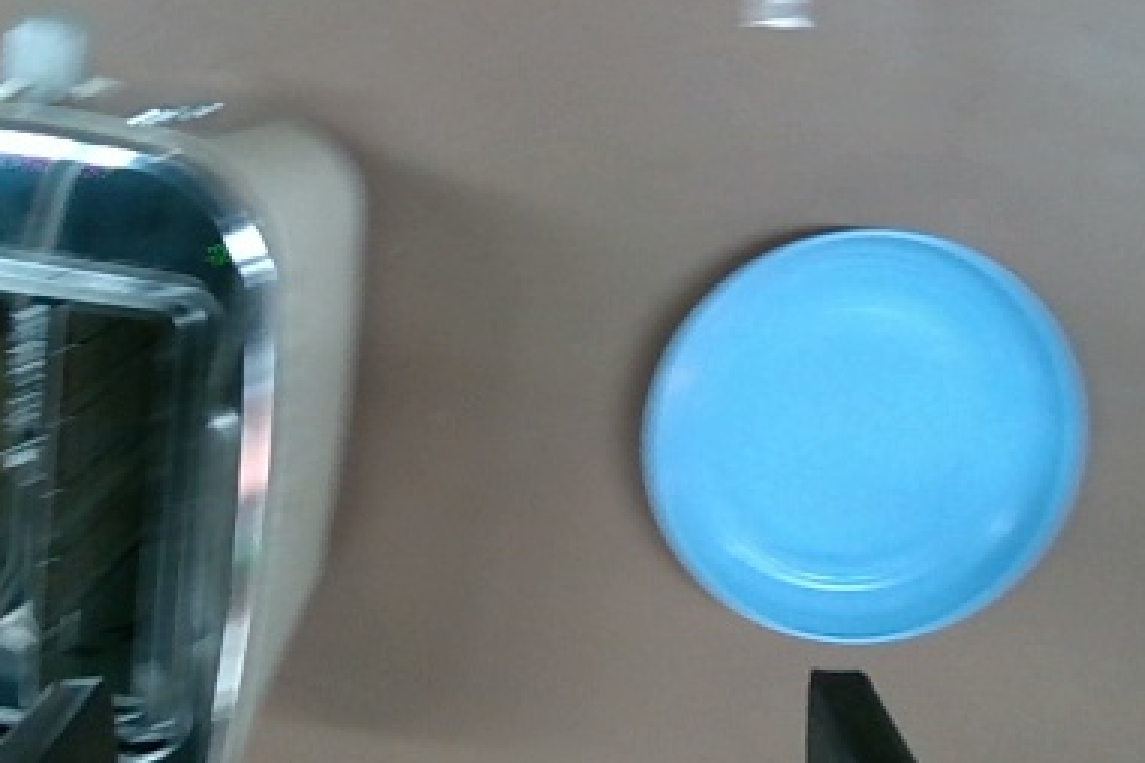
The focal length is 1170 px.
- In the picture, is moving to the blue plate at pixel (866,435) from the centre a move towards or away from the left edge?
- Away from
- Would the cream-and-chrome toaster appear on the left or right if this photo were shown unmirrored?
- Left
